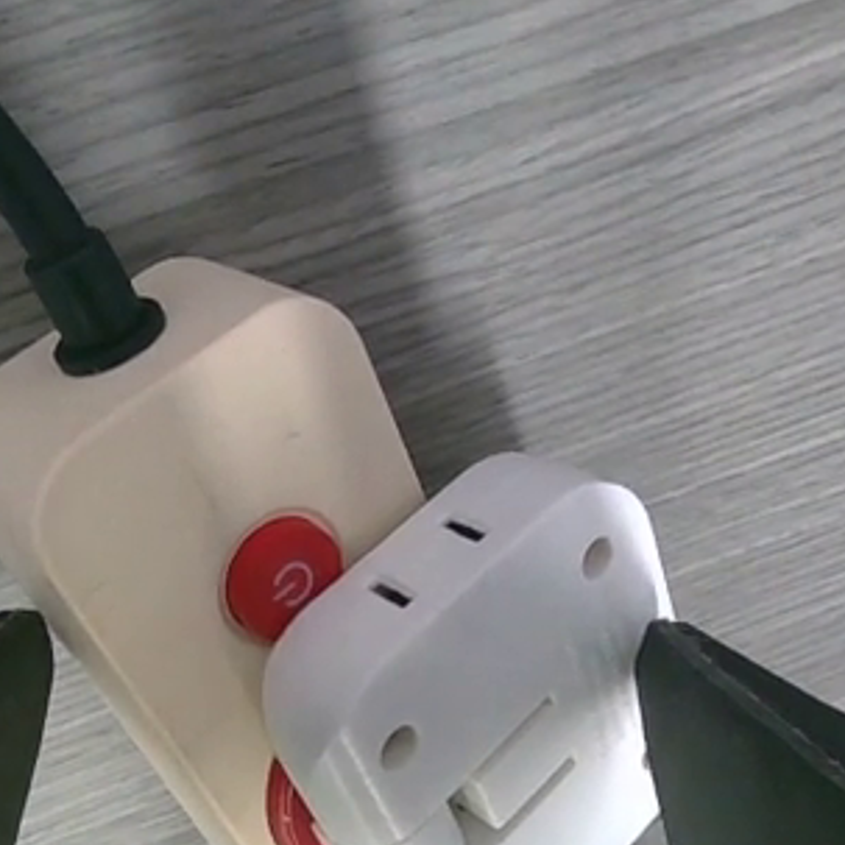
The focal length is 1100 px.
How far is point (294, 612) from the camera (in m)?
0.133
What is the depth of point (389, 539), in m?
0.137
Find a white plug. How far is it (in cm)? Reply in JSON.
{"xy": [450, 701], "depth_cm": 12.8}
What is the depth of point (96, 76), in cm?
13.2
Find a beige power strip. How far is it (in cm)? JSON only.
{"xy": [115, 486], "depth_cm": 11.5}
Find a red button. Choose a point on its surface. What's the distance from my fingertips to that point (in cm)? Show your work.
Where the fingertips would meet: pixel (337, 638), depth: about 14.9 cm
Red button: pixel (288, 556), depth: about 13.0 cm
Forward = object depth - fingertip depth = 13.0 - 14.9 = -1.9 cm
Right of the fingertips: about -0.5 cm
Down from the fingertips: about -1.2 cm
Distance = sqrt(forward^2 + right^2 + down^2) = sqrt((-1.9)^2 + (-0.5)^2 + (-1.2)^2) = 2.3 cm
